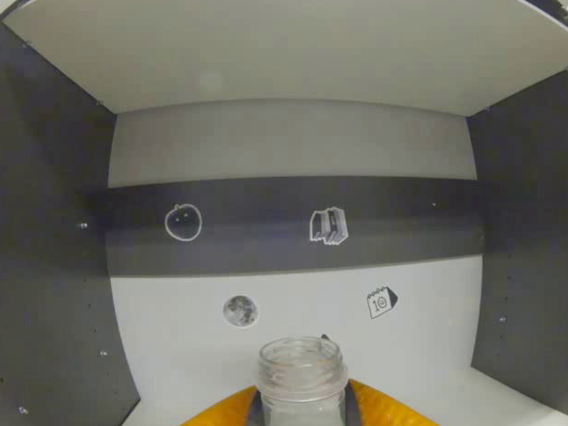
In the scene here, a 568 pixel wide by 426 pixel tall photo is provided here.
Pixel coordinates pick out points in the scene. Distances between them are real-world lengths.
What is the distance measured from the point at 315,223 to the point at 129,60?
0.308m

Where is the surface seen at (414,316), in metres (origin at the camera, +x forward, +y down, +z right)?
(0.357, 0.162, 0.182)

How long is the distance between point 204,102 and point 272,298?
0.308 metres

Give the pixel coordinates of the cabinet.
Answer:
(9,204)

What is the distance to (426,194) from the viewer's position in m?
0.371

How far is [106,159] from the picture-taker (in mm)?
343

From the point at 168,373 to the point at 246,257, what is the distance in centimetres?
22.7

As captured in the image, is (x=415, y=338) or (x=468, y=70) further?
(x=415, y=338)

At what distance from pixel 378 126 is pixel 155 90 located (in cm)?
30.0

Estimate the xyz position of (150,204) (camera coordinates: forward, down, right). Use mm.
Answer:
(352, -15, -172)

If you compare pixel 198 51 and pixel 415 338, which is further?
pixel 415 338

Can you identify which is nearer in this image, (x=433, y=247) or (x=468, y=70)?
(x=468, y=70)

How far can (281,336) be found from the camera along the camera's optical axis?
346 mm

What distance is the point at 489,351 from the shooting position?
0.319 metres

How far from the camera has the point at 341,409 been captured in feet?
0.325

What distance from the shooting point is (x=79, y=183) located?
0.277 m

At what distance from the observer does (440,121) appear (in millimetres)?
386

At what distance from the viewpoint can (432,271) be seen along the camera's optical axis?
1.192 ft
